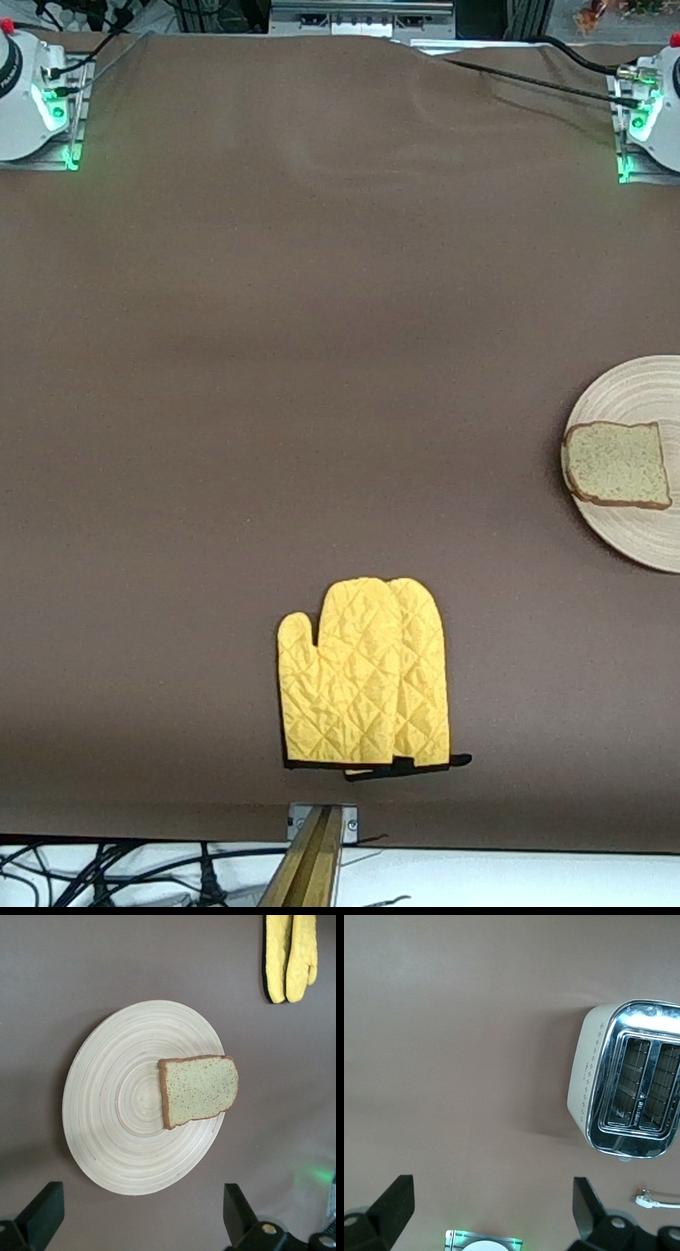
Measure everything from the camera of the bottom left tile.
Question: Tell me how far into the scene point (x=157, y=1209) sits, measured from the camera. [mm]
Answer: Roughly 494 mm.

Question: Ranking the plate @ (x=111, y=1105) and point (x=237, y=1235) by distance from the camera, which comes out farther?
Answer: The plate @ (x=111, y=1105), it's more distant.

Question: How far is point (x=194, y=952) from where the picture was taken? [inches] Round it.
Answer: Around 18 in.

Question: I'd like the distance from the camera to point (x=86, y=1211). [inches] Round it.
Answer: Roughly 16 in.

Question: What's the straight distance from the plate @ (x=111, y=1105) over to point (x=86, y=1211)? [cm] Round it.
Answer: It comes to 17 cm.

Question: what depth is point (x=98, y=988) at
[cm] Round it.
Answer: Its depth is about 36 cm.

